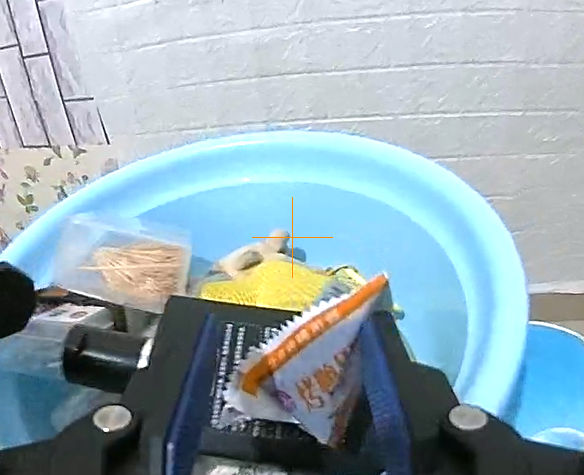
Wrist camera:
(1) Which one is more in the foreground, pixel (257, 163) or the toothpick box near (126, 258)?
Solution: toothpick box near (126, 258)
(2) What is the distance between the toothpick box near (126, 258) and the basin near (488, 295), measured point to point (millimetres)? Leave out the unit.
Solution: 171
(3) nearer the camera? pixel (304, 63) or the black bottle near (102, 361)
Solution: black bottle near (102, 361)
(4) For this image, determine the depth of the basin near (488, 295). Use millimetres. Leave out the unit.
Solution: 183
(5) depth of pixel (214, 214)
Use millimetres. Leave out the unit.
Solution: 312
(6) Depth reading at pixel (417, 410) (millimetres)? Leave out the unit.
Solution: 85
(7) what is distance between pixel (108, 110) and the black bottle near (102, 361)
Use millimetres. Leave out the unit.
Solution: 730
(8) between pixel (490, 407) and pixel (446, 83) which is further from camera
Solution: pixel (446, 83)
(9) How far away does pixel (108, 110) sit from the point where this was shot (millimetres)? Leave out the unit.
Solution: 796
